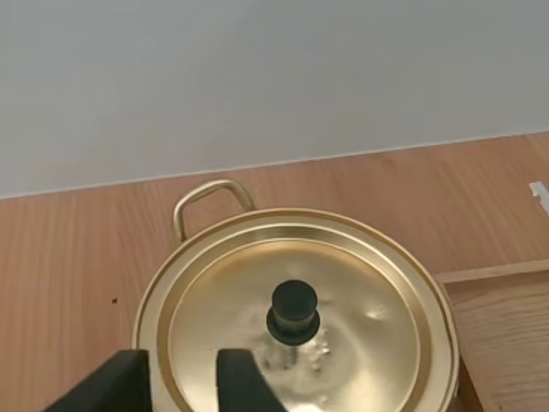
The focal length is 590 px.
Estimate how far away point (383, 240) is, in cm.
34.8
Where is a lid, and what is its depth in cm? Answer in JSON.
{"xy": [371, 337], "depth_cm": 30.8}
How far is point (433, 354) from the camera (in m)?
0.299
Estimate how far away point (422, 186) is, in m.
0.478
